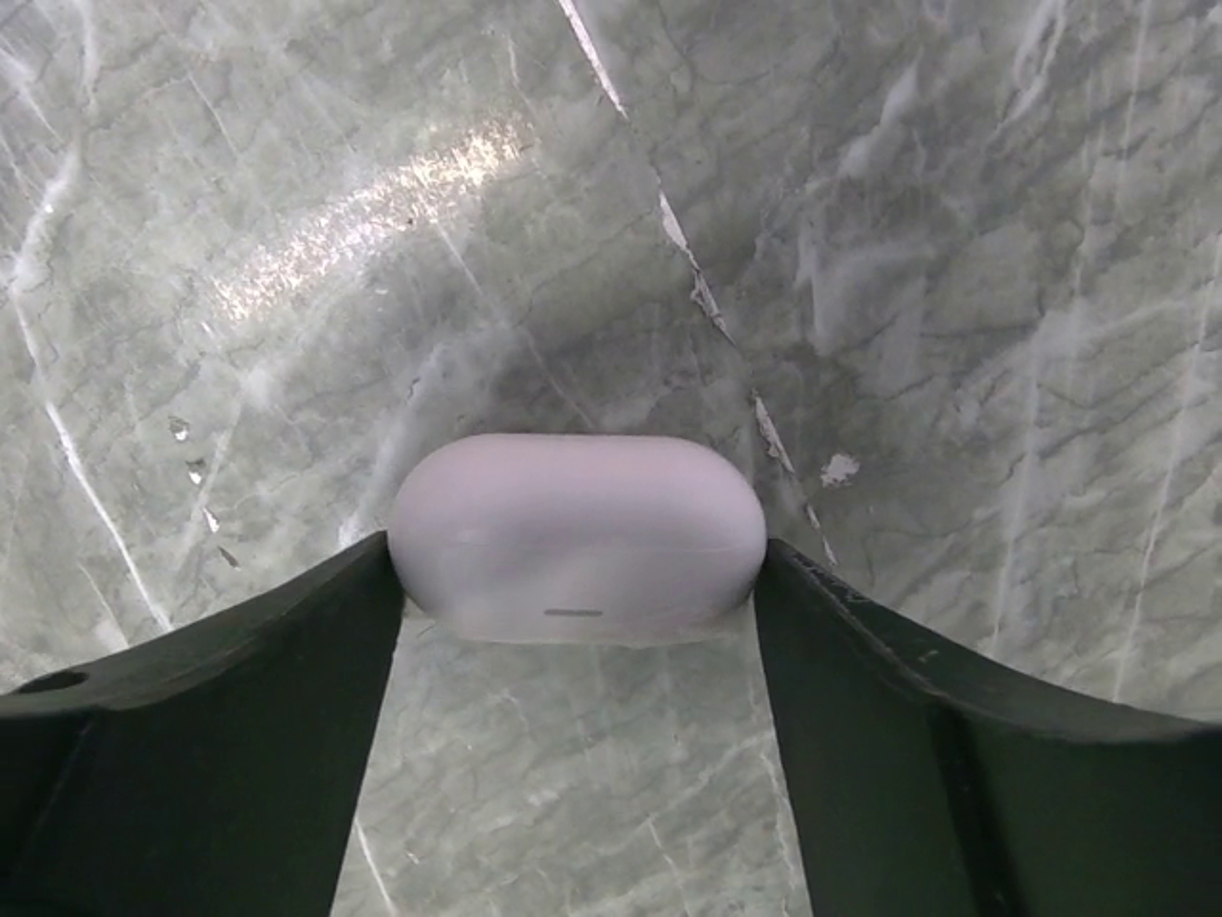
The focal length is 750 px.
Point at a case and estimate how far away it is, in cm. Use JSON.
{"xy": [575, 526], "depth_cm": 12.1}
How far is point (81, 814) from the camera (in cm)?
6.1
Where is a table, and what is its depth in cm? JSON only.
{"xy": [917, 230], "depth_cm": 12.8}
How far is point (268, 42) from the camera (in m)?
0.12
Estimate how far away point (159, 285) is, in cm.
13.4
